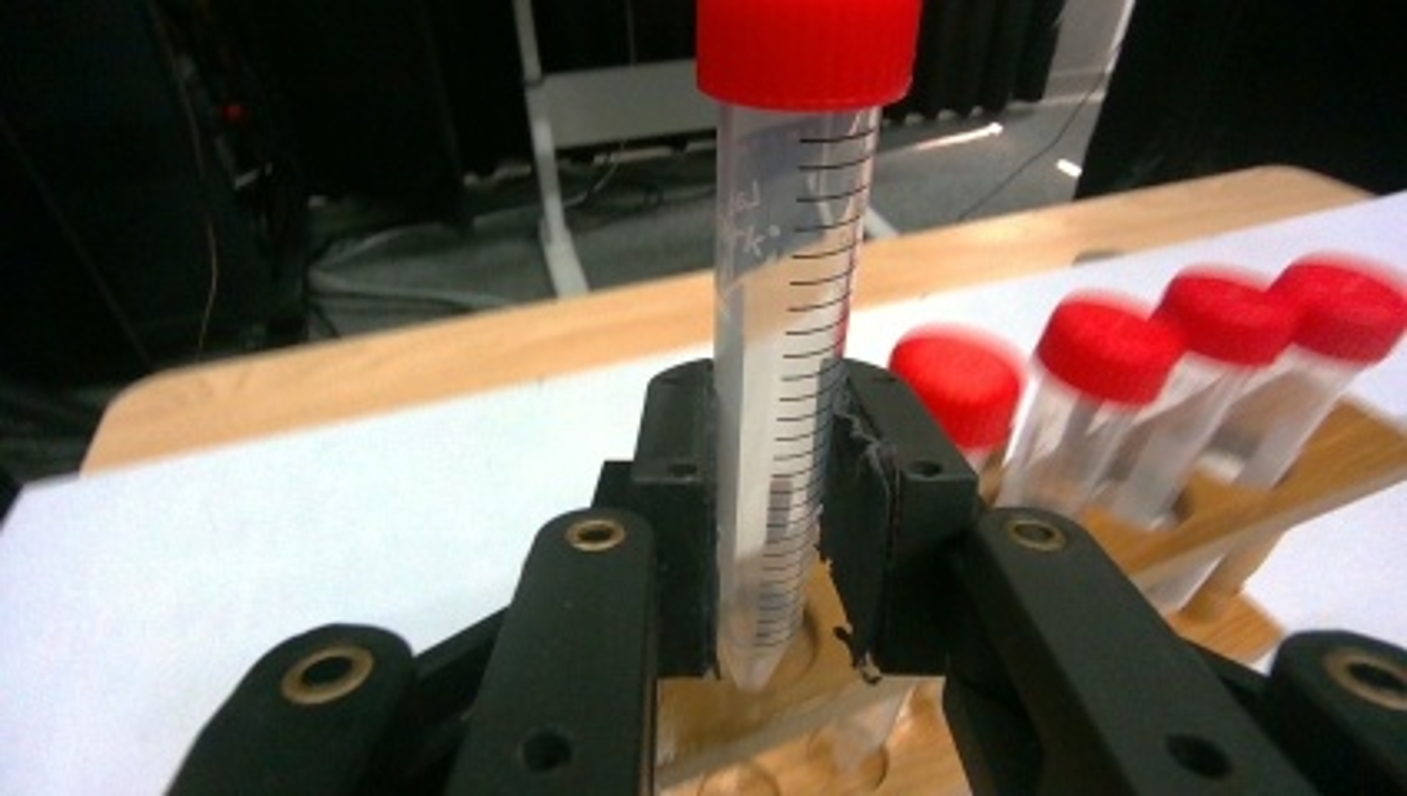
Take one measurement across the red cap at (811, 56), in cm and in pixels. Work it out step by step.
True span ≈ 1.9 cm
Edges: (698, 56), (914, 56)
Span in the image = 914 - 698 = 216 px
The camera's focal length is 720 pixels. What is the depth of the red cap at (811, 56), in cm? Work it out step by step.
Distance from the camera = focal length · true span / span in the image = 720 · 1.9 / 216 = 6.3 cm
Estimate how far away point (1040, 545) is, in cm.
7.0
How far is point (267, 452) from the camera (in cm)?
29.0
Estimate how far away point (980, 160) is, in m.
2.09
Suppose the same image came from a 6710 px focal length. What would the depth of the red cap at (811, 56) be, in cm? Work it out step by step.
Distance from the camera = focal length · true span / span in the image = 6710 · 1.9 / 216 = 59.0 cm
